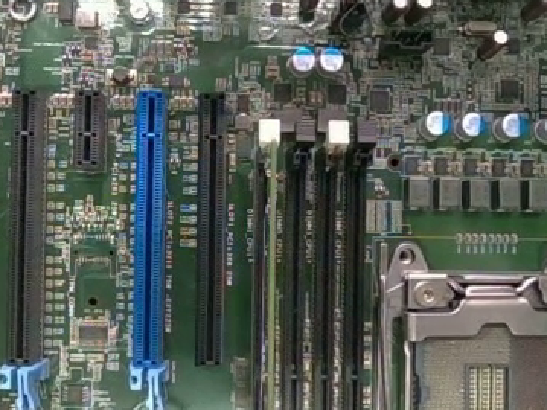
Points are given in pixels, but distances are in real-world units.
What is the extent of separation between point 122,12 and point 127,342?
11.3 centimetres

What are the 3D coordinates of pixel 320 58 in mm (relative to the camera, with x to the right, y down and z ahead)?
(15, -49, 202)

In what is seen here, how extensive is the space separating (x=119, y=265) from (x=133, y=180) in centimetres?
2.9

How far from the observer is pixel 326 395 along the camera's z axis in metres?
0.20

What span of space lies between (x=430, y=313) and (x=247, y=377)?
0.214 ft

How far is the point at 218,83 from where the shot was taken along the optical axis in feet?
0.68

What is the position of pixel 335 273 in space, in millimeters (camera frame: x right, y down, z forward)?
(21, 23, 206)

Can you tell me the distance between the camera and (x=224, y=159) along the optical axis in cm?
20.5

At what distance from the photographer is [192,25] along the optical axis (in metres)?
0.21

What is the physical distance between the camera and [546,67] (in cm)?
21.8

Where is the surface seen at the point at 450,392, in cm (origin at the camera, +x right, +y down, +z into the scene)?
(6.0, 6.4, 20.6)

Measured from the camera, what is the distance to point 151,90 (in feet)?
0.67

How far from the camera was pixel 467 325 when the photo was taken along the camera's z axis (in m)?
0.20

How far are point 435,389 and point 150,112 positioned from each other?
13.4 centimetres

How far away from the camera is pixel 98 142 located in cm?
19.4

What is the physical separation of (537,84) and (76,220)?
0.17 m

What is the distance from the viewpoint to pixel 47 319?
19.9 centimetres

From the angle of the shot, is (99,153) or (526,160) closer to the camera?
(99,153)

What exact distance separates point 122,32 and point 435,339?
15.0 cm
